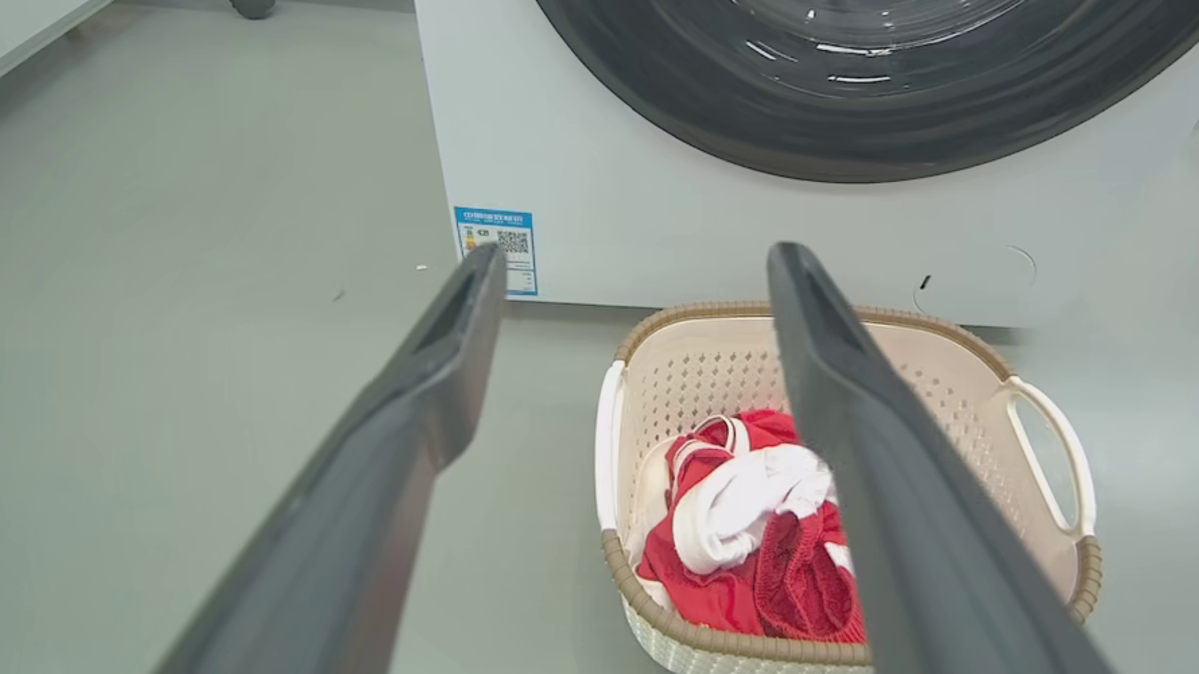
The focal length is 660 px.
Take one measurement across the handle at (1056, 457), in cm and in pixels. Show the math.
True span ≈ 10.5 cm
Opposite edges: (1019, 378), (1092, 532)
Span in the image = sqrt((1092 - 1019)^2 + (532 - 378)^2) = 170 px
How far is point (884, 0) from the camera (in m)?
0.456
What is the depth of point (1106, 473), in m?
0.582
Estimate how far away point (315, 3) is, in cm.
120.4
